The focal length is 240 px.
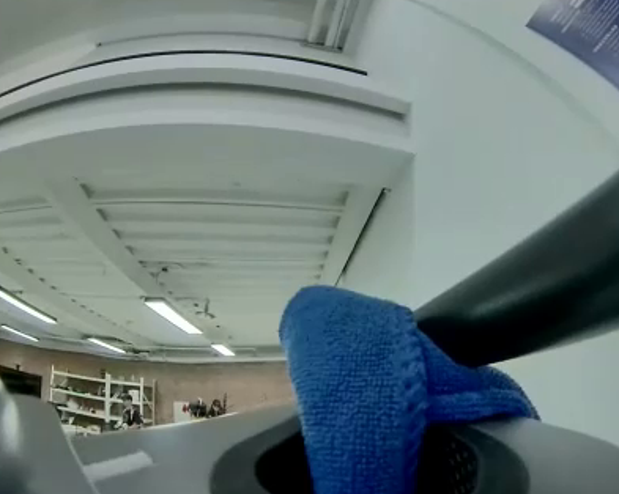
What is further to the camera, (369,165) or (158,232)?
(158,232)

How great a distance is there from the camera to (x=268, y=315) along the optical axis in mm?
3460

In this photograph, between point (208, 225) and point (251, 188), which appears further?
point (208, 225)

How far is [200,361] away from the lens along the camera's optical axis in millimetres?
4938

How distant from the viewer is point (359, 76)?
102.7cm

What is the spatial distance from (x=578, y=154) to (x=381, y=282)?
1027 mm

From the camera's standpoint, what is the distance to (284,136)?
904 mm

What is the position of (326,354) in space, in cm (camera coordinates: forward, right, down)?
(7.2, 0.4, 3.4)

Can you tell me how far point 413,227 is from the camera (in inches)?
35.10

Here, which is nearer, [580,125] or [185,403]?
[580,125]

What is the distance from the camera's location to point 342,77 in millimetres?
987

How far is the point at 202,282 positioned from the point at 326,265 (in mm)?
1347

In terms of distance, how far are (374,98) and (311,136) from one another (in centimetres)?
38.9

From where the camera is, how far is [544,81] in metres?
0.303

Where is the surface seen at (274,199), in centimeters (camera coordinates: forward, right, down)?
(158.2, -22.6, -30.8)

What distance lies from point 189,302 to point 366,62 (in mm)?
3177

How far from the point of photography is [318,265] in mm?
2311
